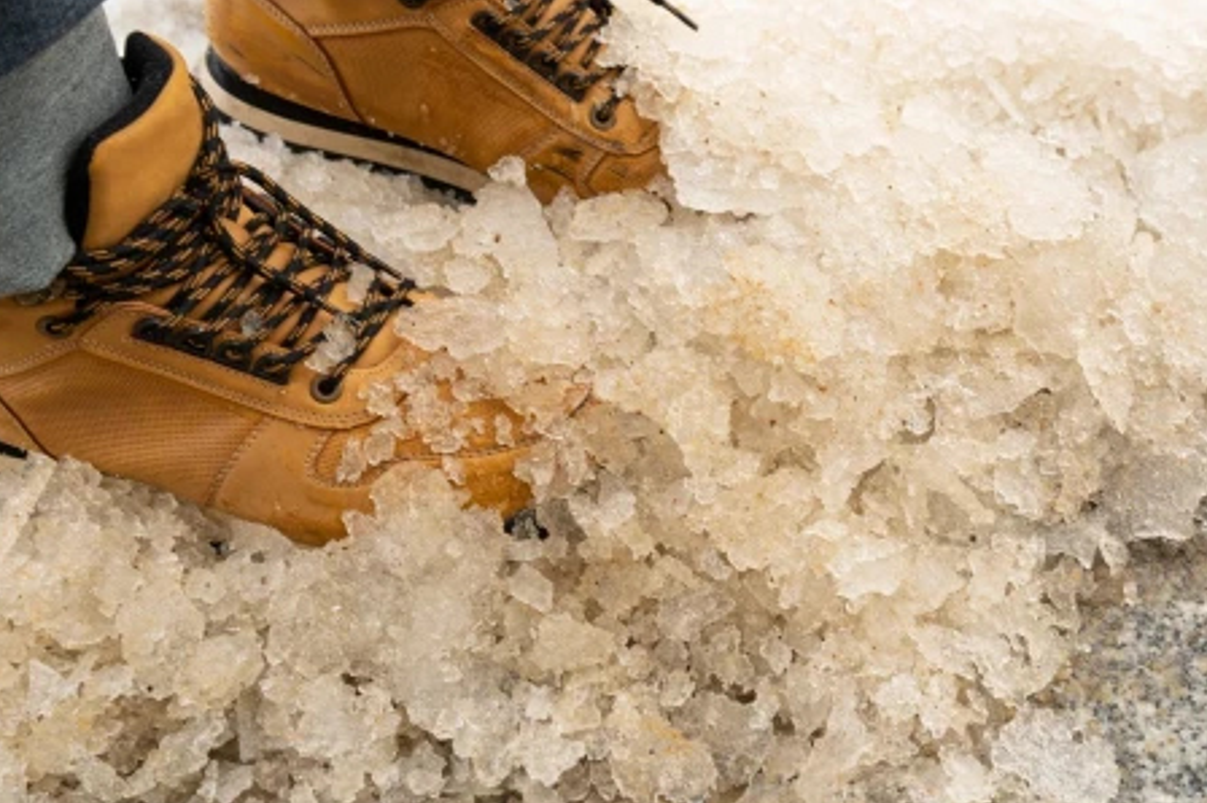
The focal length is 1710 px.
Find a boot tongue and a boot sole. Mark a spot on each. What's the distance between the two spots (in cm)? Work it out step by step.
Boot tongue: pixel (138, 146), depth ≈ 70.5 cm
Boot sole: pixel (330, 130), depth ≈ 93.5 cm
Gap across the image ≈ 3.1 cm
Depth gap = 93.5 - 70.5 = 23.0 cm
Straight-line distance = sqrt(gap across the image^2 + depth gap^2) = sqrt(3.1^2 + 23.0^2) = 23.2 cm
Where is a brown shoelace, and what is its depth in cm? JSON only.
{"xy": [235, 273], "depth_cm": 77.7}
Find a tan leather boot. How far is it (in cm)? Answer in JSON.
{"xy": [424, 36], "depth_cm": 88.9}
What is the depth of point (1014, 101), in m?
0.967
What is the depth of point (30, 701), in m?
0.737
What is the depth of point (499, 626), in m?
0.787
